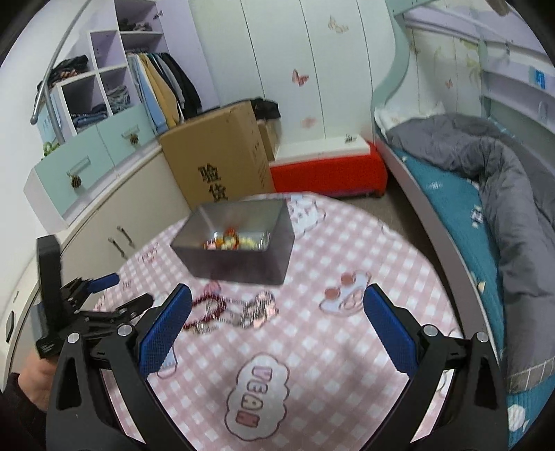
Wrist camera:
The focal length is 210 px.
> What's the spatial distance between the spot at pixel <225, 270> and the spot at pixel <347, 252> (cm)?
15.6
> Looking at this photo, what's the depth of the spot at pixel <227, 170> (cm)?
99.5
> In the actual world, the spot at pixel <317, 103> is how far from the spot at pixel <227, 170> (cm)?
87.1
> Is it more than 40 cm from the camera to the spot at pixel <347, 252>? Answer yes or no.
No.
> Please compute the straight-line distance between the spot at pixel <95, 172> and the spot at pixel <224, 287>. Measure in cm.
86.1
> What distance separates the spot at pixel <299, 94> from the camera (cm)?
130.4
